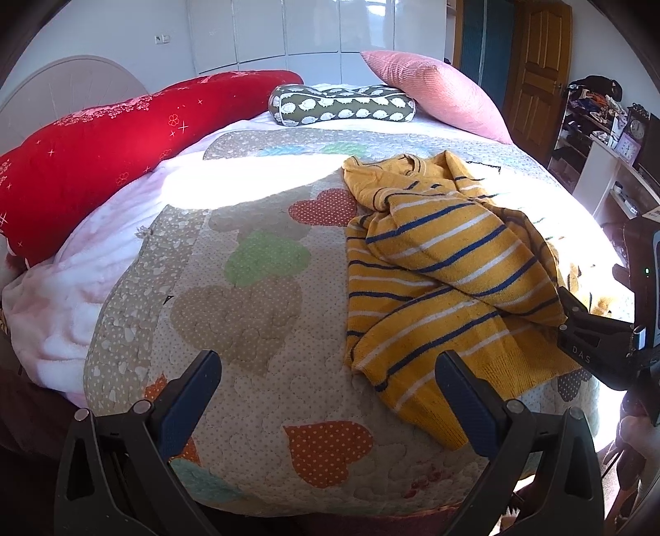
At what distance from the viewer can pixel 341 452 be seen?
14.7cm

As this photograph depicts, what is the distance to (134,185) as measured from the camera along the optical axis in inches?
17.87

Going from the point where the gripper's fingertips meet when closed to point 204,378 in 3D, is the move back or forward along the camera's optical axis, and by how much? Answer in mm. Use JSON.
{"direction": "back", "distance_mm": 41}

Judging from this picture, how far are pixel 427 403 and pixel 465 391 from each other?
8.9 cm

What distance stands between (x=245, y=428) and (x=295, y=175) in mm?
369

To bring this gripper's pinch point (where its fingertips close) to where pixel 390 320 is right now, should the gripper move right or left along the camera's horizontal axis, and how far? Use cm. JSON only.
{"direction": "right", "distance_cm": 4.8}

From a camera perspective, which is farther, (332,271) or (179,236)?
(179,236)

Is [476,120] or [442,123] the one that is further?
[442,123]

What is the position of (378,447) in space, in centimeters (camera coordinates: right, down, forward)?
(3.5, 12.0, 14.9)

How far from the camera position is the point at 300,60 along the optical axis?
4.800 feet

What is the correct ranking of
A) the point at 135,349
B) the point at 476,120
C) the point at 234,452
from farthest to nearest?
the point at 476,120, the point at 135,349, the point at 234,452

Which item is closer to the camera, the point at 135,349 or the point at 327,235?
the point at 135,349

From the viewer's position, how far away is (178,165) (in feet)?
1.573

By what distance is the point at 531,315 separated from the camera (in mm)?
171

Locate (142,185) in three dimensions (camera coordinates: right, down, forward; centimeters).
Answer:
(-44.0, -22.0, 45.7)

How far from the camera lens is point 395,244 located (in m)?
0.213

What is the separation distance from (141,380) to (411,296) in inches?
10.26

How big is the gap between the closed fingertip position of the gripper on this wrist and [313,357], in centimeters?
7.0

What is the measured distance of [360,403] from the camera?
0.551 ft

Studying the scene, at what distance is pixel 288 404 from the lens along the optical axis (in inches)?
6.61

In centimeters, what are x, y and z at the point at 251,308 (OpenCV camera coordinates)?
(-7.2, 2.8, 22.9)

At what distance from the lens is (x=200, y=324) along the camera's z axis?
0.207 metres

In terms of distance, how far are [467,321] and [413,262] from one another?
70 mm

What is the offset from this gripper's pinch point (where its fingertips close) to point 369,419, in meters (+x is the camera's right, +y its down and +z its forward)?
(0.030, 0.067, 0.030)

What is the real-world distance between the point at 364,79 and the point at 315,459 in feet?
7.441

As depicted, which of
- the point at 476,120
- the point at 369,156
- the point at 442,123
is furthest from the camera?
the point at 442,123

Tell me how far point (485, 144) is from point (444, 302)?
23.91 inches
